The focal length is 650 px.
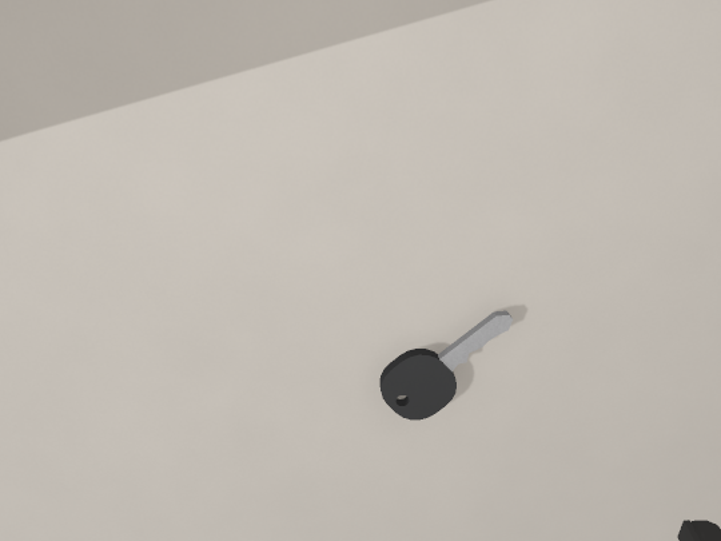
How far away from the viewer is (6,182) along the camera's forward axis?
165 millimetres

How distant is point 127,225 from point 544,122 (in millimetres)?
112

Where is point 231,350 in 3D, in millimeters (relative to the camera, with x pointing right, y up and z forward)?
(-37, -23, 188)

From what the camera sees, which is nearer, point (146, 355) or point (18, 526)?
point (146, 355)

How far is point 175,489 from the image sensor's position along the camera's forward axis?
0.675ft

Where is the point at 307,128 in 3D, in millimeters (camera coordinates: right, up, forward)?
(-13, 36, 165)

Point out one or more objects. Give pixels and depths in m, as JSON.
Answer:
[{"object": "key", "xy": [434, 370], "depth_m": 0.191}]

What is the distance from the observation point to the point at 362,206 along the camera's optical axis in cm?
17.4

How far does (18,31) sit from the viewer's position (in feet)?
0.50

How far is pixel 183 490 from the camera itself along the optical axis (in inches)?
8.12

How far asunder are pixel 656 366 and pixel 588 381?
2.2cm

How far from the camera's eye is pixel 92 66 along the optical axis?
0.510 feet

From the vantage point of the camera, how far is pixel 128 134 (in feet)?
0.53

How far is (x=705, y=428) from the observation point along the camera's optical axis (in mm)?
212

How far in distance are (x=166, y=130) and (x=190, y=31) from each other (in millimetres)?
25

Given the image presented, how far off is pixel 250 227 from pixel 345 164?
3.0 cm
